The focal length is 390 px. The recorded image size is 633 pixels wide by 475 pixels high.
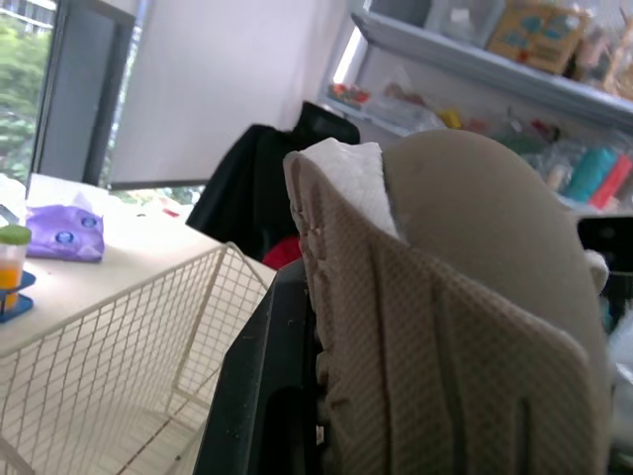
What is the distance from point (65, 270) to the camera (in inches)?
22.97

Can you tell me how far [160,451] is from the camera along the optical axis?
369mm

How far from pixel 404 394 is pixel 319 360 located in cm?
1.4

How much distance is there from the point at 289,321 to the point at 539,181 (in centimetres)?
5.1

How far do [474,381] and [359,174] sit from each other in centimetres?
3.5

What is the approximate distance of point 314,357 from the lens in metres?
0.062

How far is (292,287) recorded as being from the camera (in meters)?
0.074

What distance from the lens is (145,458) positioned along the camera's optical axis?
35.5 cm

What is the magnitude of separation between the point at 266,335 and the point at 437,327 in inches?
1.13

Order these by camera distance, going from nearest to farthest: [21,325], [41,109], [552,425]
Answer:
[552,425]
[21,325]
[41,109]

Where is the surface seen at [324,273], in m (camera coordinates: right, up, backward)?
(0.001, -0.006, -0.063)

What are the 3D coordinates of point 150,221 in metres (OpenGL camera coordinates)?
(-0.366, 0.035, -0.844)

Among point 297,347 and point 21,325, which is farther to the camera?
point 21,325

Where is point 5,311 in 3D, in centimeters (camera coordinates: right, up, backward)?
(-36.5, -8.6, -44.6)

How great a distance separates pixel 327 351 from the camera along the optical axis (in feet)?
0.198

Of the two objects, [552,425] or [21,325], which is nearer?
[552,425]

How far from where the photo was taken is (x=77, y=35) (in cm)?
85.9

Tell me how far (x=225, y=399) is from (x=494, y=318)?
0.137 ft

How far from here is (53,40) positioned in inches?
33.80

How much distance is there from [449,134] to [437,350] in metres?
0.040

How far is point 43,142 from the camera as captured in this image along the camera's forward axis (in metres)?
0.902

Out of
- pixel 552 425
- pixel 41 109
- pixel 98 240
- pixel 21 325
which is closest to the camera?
pixel 552 425
